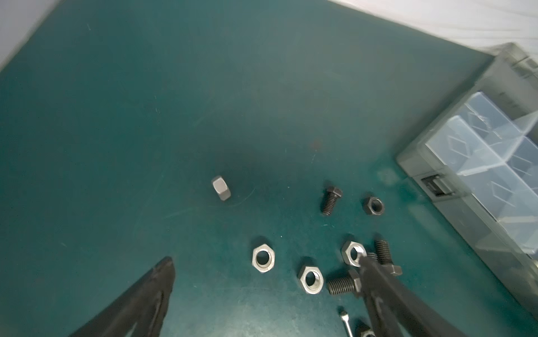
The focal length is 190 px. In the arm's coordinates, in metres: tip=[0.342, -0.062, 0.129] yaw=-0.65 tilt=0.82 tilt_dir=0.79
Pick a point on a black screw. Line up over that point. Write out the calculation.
Black screw: at (333, 194)
Where the gripper would land: (249, 253)
Error right in the picture ≈ 0.099 m
Error up in the picture ≈ 0.060 m
Picture right, in the arm's axes = (cos(yaw), sin(yaw)) = (cos(-0.65), sin(-0.65)) = (0.796, -0.605)
Picture up, in the arm's axes = (-sin(yaw), cos(yaw)) = (0.605, 0.796)
Move = error right × picture right + error up × picture up = 0.099 × (0.796, -0.605) + 0.060 × (0.605, 0.796) = (0.115, -0.012) m
Target = tip + move = (0.342, -0.062) + (0.115, -0.012) = (0.457, -0.074) m
Distance to move = √(0.115² + (-0.012)²) = 0.116 m
Lined up to begin with (within 0.02 m)? 0.116 ≥ 0.02, so no
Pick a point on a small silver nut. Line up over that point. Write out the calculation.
Small silver nut: at (352, 246)
Where the gripper would land: (249, 253)
Error right in the picture ≈ 0.114 m
Error up in the picture ≈ 0.005 m
Picture right, in the arm's axes = (cos(yaw), sin(yaw)) = (cos(-0.65), sin(-0.65)) = (0.796, -0.605)
Picture up, in the arm's axes = (-sin(yaw), cos(yaw)) = (0.605, 0.796)
Move = error right × picture right + error up × picture up = 0.114 × (0.796, -0.605) + 0.005 × (0.605, 0.796) = (0.094, -0.065) m
Target = tip + move = (0.342, -0.062) + (0.094, -0.065) = (0.436, -0.127) m
Distance to move = √(0.094² + (-0.065)²) = 0.114 m
Lined up to begin with (within 0.02 m)? 0.114 ≥ 0.02, so no
